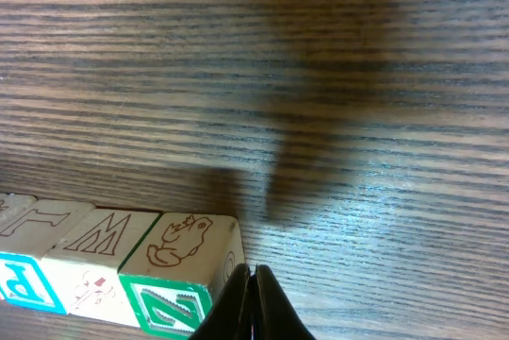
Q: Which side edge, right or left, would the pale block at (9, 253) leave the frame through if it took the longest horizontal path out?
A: right
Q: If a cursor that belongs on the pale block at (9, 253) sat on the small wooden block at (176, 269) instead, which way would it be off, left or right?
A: right
